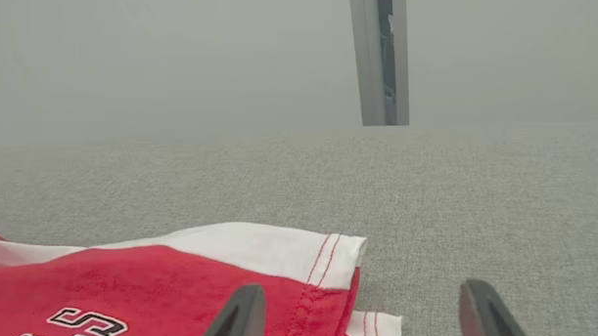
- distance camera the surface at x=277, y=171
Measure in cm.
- 34.8 centimetres
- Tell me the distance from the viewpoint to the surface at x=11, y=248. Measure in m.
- 0.211 metres
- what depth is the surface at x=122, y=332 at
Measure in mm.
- 166 millimetres
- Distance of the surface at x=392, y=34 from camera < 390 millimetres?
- no
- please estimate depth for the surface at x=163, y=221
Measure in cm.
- 30.0 centimetres
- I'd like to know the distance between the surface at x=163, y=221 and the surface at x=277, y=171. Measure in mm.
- 87 millimetres
